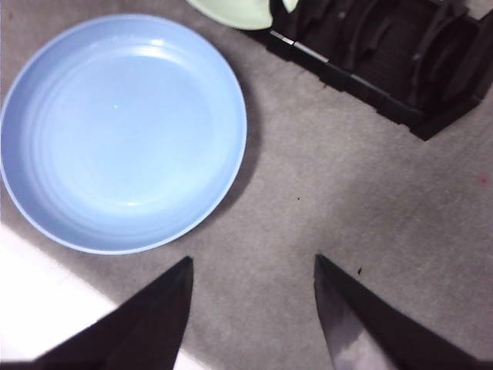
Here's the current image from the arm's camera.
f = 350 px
> Suppose I mirror this picture across its horizontal axis. Would the blue plate @ (124, 117) then appear on the left or right?
Left
> In a selfie-style mirrored version of this photo, is the black rack @ (414, 58) on the right side?
No
